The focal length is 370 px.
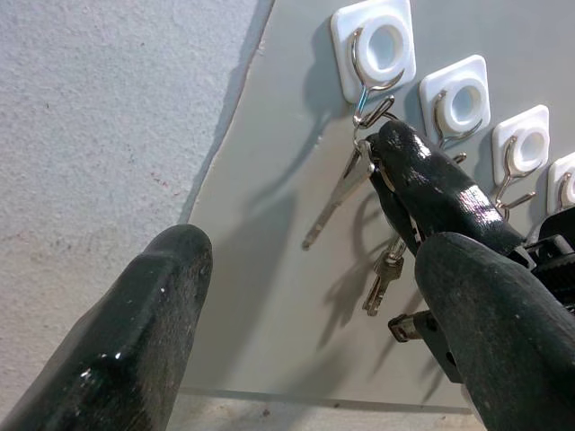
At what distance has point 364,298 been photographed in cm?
22.5

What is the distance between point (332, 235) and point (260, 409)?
12.4 centimetres

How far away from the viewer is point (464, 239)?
0.091 m

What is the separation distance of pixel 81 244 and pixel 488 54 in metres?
0.226

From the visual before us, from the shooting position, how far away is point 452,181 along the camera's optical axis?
14.1cm

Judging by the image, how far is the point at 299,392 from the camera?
9.34 inches

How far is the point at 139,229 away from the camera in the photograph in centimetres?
16.9

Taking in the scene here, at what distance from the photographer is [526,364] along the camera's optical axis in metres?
0.061

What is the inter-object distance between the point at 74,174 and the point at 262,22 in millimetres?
104

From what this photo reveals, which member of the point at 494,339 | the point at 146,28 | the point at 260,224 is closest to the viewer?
the point at 494,339

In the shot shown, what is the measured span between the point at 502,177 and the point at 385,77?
0.358ft

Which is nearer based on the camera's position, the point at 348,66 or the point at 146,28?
the point at 146,28

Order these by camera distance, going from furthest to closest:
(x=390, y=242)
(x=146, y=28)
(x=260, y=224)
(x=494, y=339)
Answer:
(x=390, y=242), (x=260, y=224), (x=146, y=28), (x=494, y=339)

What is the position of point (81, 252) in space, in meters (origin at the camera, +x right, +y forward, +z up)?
(-0.096, 0.164, -0.016)

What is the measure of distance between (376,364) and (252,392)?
8.8 centimetres

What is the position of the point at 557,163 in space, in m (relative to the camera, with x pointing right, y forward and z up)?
(0.176, 0.239, 0.036)

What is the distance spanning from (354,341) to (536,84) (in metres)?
0.191

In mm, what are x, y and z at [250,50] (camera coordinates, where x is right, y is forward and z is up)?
(-18, 158, 73)

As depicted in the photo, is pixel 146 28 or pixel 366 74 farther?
pixel 366 74

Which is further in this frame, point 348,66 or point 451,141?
point 451,141

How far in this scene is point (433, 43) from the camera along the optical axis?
180mm

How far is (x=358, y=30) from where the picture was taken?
166 mm

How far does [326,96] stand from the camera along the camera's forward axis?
0.568 feet
